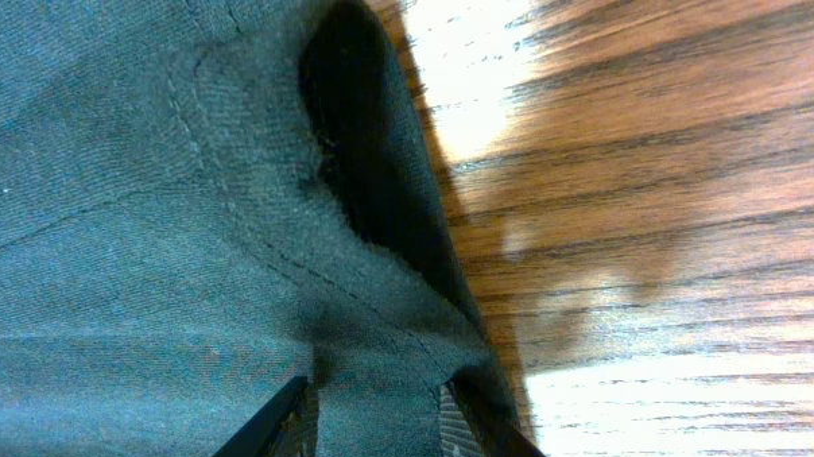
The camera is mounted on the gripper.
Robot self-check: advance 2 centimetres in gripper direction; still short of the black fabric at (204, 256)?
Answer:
nope
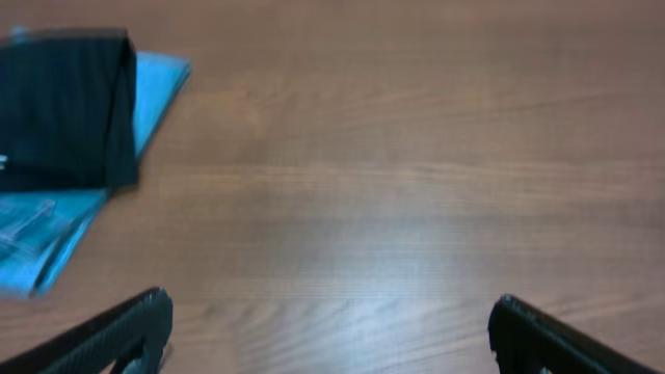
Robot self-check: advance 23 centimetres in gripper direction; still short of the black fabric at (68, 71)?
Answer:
yep
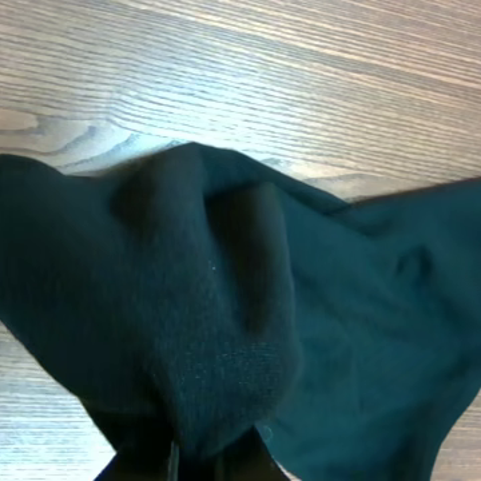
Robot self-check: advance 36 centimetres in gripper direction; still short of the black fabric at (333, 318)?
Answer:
nope
